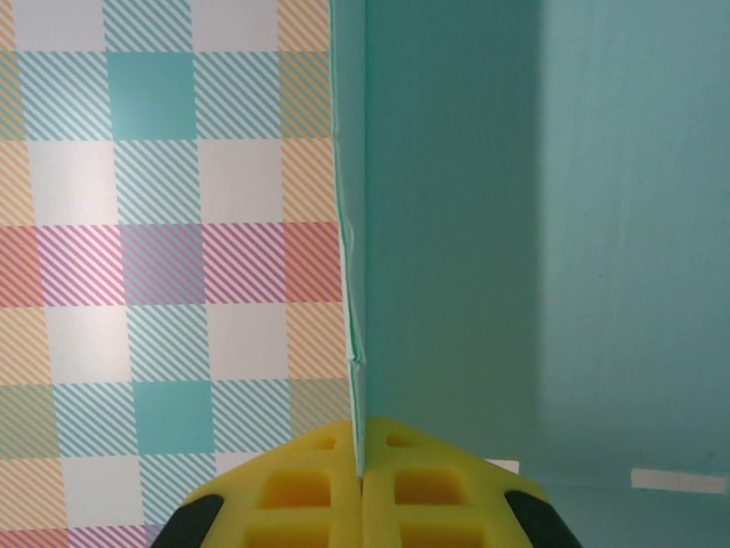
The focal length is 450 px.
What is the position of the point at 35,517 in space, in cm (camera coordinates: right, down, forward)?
(-37.8, 28.3, 52.0)

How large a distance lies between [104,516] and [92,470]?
5.8 cm

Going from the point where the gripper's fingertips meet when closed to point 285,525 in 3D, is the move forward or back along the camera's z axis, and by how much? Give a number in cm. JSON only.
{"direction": "back", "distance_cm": 3.4}

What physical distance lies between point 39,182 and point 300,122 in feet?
0.94

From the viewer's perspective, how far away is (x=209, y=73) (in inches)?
18.14

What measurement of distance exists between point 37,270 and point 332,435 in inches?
20.82

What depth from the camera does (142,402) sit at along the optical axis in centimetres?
50.4

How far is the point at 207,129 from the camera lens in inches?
18.42

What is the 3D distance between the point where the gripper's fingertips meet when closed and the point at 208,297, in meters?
0.43

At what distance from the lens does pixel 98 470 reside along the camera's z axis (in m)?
0.51

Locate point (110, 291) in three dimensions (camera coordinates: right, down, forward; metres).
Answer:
(-0.272, 0.018, 0.487)

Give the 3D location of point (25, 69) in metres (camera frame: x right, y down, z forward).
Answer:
(-0.342, -0.212, 0.456)

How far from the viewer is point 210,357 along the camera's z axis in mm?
499

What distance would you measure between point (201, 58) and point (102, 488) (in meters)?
0.49

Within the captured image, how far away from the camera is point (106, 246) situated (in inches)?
18.93

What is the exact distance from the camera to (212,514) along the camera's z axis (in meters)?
0.06

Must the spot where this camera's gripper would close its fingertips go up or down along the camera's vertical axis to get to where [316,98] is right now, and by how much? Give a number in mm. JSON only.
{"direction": "up", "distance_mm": 219}

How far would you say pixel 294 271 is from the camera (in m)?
0.49

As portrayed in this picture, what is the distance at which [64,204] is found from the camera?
0.47 meters

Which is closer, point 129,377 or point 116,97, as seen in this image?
point 116,97

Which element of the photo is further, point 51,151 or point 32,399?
point 32,399

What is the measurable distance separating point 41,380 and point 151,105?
328mm

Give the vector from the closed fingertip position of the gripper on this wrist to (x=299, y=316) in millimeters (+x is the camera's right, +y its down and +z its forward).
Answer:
(-66, 10, 403)

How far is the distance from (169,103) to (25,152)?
0.528 feet
